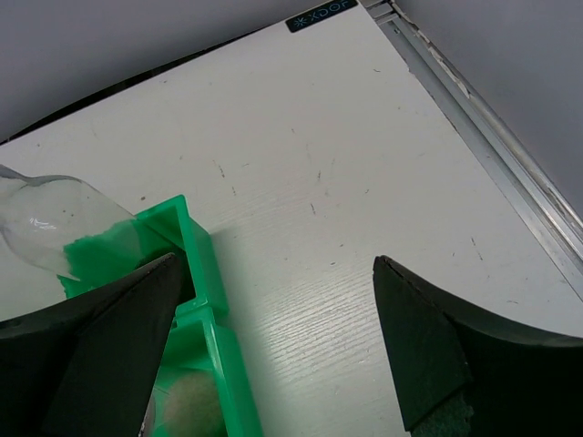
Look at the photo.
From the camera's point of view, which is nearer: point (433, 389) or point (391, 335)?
point (433, 389)

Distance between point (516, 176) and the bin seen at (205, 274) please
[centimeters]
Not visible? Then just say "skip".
35.1 cm

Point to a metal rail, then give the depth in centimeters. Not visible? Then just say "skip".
(483, 137), 42.3 cm

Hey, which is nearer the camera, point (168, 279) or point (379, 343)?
point (168, 279)

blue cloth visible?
no

